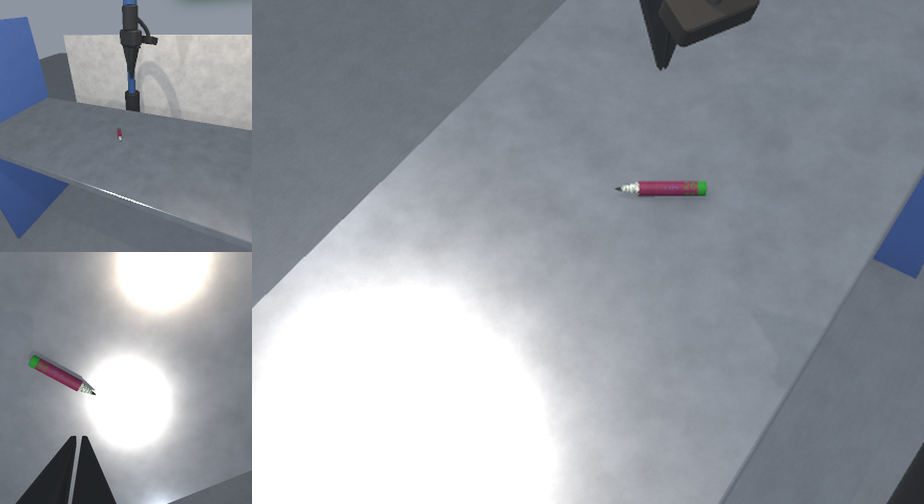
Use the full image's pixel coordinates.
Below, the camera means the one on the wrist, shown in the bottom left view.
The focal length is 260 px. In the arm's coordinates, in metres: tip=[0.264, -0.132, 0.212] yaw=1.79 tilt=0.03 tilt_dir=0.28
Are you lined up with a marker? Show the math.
Marker: at (59, 375)
Spot straight below the gripper: (92, 342)
Gap right in the picture ≈ -0.045 m
Gap up in the picture ≈ -0.041 m
Picture right, in the arm's axes = (cos(yaw), sin(yaw)) = (cos(1.79), sin(1.79)) = (-0.217, 0.976)
Picture up, in the arm's axes = (-sin(yaw), cos(yaw)) = (-0.976, -0.217)
Move = gap right * picture right + gap up * picture up = -0.045 * (-0.217, 0.976) + (-0.041) * (-0.976, -0.217) = (0.050, -0.035) m
Goal = tip + move = (0.264, -0.132) + (0.050, -0.035) = (0.314, -0.167) m
Distance to move = sqrt(0.050^2 + (-0.035)^2) = 0.061 m
Lined up (within 0.02 m)? 0.061 >= 0.02, so no
